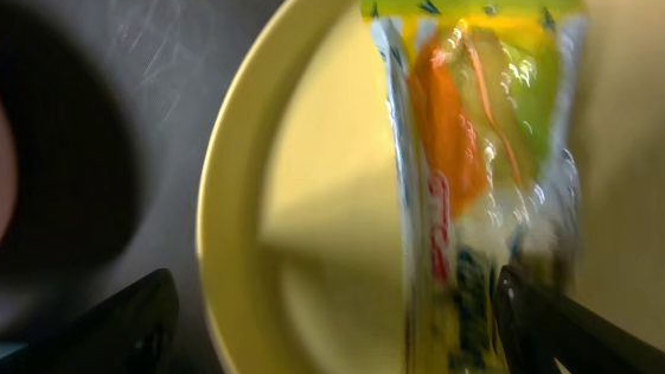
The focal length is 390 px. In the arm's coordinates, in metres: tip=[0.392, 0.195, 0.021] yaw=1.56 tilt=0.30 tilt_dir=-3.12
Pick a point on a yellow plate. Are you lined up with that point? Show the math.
Yellow plate: at (299, 238)
Where the gripper would land: (329, 258)
Gap right in the picture ≈ -0.009 m
Gap up in the picture ≈ 0.007 m
Picture right, in the arm's axes = (cos(yaw), sin(yaw)) = (cos(1.56), sin(1.56)) = (0.011, 1.000)
Picture up, in the arm's axes = (-sin(yaw), cos(yaw)) = (-1.000, 0.011)
Move = gap right * picture right + gap up * picture up = -0.009 * (0.011, 1.000) + 0.007 * (-1.000, 0.011) = (-0.007, -0.009) m
New position = tip + move = (0.392, 0.195) + (-0.007, -0.009) = (0.385, 0.186) m
Distance to move = sqrt((-0.007)^2 + (-0.009)^2) = 0.011 m
Lined up (within 0.02 m)? 0.011 < 0.02, so yes
